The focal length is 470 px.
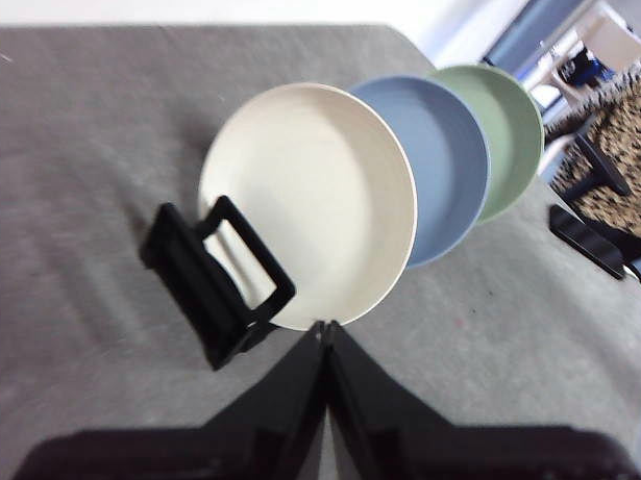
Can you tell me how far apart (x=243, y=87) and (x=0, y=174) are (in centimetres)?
32.0

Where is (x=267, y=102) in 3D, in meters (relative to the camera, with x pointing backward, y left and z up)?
(-0.398, 0.045, 0.116)

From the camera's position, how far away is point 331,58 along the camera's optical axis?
0.796 metres

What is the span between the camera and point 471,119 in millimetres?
448

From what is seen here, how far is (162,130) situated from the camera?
523mm

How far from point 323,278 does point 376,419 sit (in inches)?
12.74

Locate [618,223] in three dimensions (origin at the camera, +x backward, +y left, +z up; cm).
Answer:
(-146.9, -92.6, 5.2)

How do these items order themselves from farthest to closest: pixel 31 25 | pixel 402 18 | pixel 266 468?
pixel 402 18 > pixel 31 25 > pixel 266 468

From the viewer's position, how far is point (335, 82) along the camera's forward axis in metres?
0.751

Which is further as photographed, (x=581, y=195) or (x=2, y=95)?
(x=581, y=195)

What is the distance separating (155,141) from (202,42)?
22.4 cm

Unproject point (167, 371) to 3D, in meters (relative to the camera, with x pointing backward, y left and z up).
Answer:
(-0.375, 0.120, -0.103)

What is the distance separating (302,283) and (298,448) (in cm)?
32.6

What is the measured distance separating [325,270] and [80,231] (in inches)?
8.39

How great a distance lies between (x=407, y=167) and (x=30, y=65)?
41.3 centimetres

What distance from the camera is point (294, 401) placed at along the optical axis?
0.087 metres

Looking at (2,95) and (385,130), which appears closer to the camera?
(385,130)

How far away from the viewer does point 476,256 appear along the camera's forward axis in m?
0.644

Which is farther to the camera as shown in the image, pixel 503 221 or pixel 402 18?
pixel 402 18

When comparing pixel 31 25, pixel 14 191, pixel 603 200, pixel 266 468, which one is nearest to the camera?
pixel 266 468

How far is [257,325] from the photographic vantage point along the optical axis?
0.370 m

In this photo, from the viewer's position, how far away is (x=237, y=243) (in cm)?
42.6

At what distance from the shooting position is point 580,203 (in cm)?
145.3
